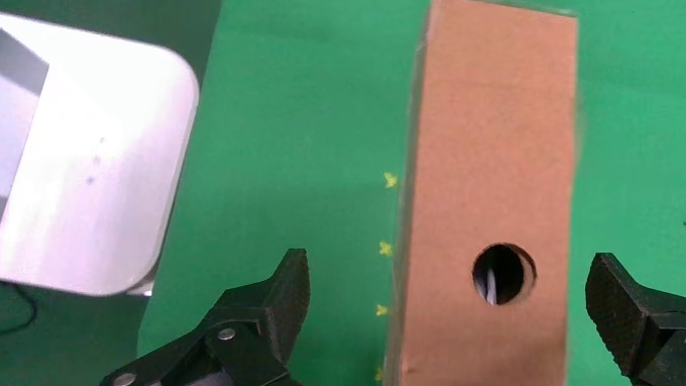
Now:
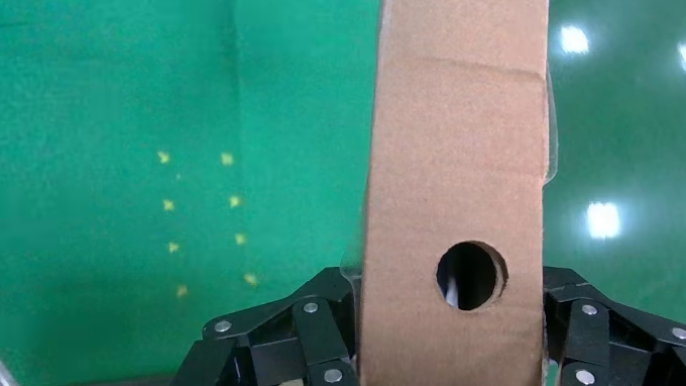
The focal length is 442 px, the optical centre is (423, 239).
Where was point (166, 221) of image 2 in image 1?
[374, 277]
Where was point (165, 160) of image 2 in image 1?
[388, 189]
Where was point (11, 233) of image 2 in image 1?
[199, 261]
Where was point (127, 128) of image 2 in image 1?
[349, 139]
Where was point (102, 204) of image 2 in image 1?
[302, 239]
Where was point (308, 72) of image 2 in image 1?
[602, 81]
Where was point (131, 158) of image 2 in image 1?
[347, 181]
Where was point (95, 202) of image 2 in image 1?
[294, 235]
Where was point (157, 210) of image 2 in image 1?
[366, 259]
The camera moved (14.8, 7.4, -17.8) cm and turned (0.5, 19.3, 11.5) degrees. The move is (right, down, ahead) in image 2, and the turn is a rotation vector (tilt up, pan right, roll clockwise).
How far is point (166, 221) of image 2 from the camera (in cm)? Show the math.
Same point in image 1: (374, 277)
Lens distortion: small
With the camera's turn undone = (374, 277) rotated by (-0.5, -19.3, -11.5) degrees = (222, 311)
Parallax in y = 311 - 221 = 90 px
Pixels from centre = 311 - 239 = 72 px
Depth = (focal length · move down - pixels from centre · move ahead) / parallax = (442 · 7.4 - 72 · (-17.8)) / 90 = (3270.8 - (-1281.6)) / 90 = 4552.4 / 90 = 50.6 cm
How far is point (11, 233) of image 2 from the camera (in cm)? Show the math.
Same point in image 1: (199, 261)
Lens distortion: small
With the camera's turn undone = (199, 261) rotated by (-0.5, -19.3, -11.5) degrees = (-23, 346)
Parallax in y = 346 - 233 = 113 px
Pixels from centre = 346 - 239 = 107 px
Depth = (focal length · move down - pixels from centre · move ahead) / parallax = (442 · 7.4 - 107 · (-17.8)) / 113 = (3270.8 - (-1904.6)) / 113 = 5175.4 / 113 = 45.8 cm
